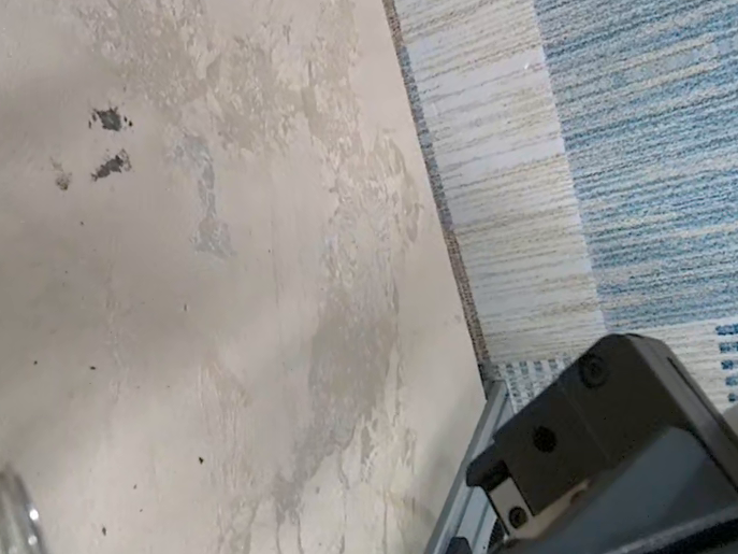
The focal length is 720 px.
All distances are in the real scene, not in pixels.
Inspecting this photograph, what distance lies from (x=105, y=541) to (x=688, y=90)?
536 millimetres

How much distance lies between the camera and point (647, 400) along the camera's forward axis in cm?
17.4

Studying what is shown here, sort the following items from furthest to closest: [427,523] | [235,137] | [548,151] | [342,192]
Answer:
[548,151] → [427,523] → [342,192] → [235,137]

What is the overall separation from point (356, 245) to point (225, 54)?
15.1cm

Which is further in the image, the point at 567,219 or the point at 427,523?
the point at 567,219

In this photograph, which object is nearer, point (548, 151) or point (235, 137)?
point (235, 137)

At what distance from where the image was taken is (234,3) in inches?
15.13

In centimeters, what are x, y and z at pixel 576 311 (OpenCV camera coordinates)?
(18.3, 3.1, 68.6)

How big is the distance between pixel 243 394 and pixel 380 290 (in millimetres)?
181

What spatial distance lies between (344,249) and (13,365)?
0.26 metres

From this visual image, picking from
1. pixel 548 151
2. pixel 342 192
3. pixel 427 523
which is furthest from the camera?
pixel 548 151

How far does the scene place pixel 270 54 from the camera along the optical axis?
0.41m

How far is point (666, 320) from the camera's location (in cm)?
66.1

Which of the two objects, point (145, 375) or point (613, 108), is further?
point (613, 108)

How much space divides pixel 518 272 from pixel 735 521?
549mm

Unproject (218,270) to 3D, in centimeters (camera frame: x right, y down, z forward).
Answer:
(-7.3, -0.3, 33.1)

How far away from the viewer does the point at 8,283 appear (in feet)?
0.74

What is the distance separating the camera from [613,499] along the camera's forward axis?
5.65 inches

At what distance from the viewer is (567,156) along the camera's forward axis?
645mm

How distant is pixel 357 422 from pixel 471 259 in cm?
30.6

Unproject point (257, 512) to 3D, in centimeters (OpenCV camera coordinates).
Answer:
(-5.4, 10.2, 32.5)

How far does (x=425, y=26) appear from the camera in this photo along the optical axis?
65.2 cm

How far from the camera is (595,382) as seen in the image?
0.600 ft
